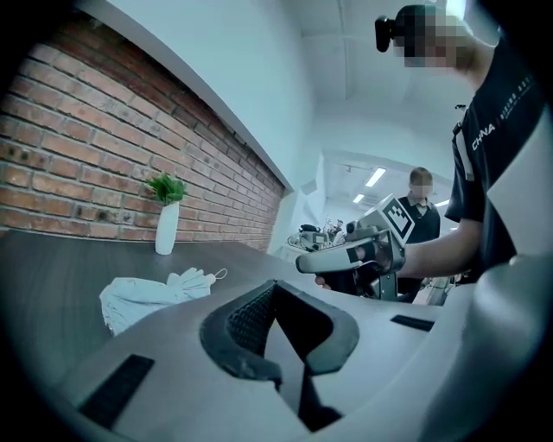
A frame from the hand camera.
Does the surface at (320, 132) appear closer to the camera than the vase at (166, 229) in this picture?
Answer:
no
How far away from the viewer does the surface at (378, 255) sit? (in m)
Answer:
0.151m or so.
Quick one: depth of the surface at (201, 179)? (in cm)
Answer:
Looks like 60.5cm.
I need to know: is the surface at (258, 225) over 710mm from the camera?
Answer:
yes
